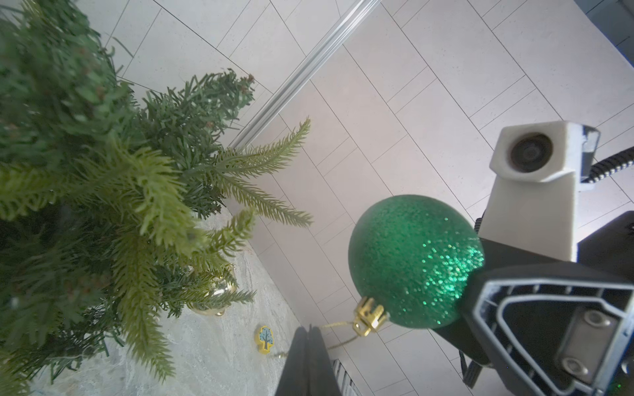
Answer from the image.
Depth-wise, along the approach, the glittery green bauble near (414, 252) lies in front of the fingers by 0.4 inches.
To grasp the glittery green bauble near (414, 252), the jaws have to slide right.
